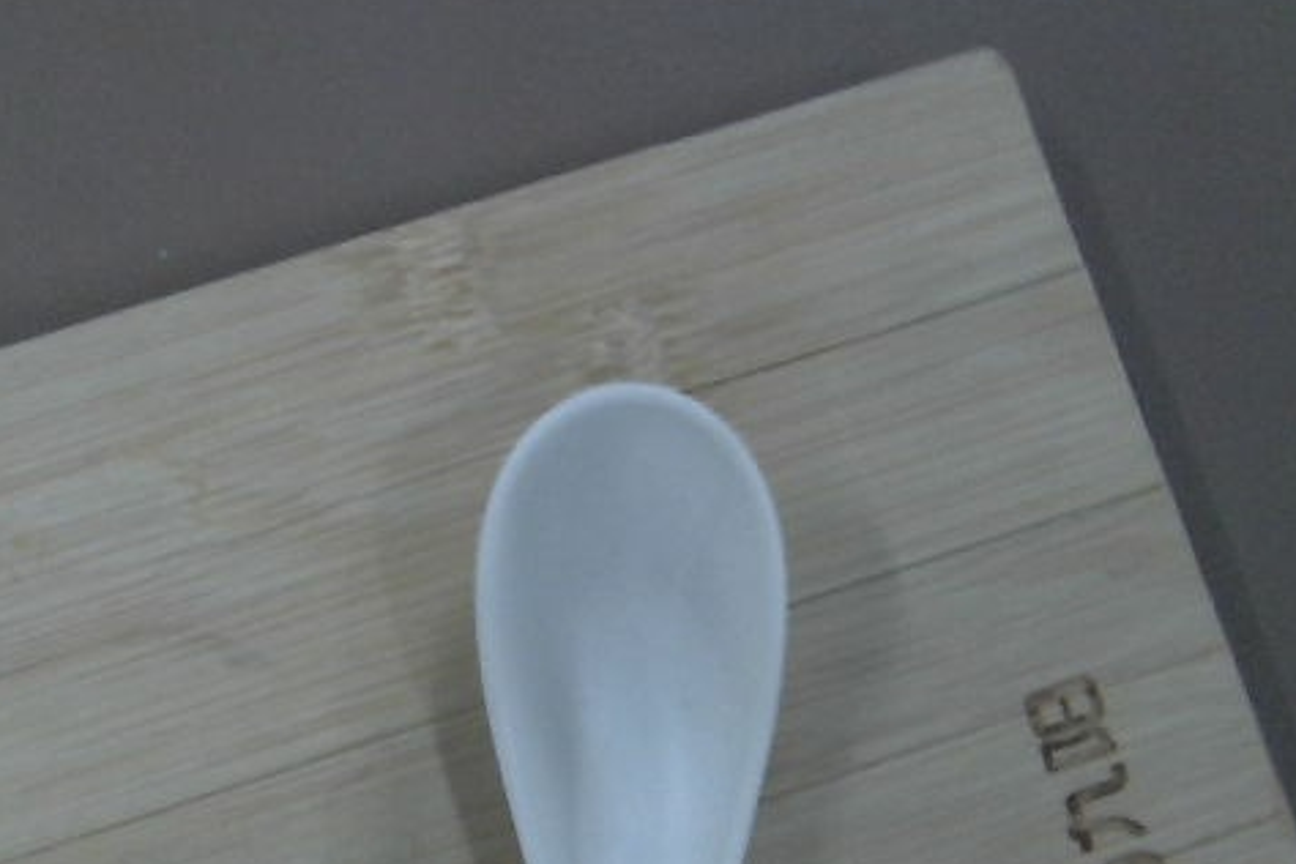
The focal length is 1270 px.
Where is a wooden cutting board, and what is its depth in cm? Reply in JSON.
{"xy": [86, 816], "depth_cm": 15.9}
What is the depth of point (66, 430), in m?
0.165
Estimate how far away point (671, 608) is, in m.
0.158
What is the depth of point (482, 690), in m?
0.162
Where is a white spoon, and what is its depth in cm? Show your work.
Position in the image: (632, 581)
Edges: (501, 762), (764, 762)
Apparent size = 764 - 501 = 263 px
Actual size ≈ 3.2 cm
Distance from the camera = focal length * actual size / apparent size = 1270 * 3.2 / 263 = 15.5 cm
